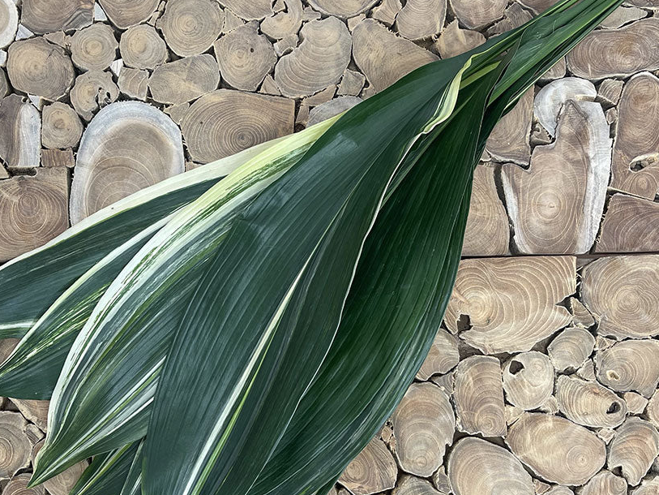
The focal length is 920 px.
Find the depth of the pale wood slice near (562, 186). About 68.2 cm
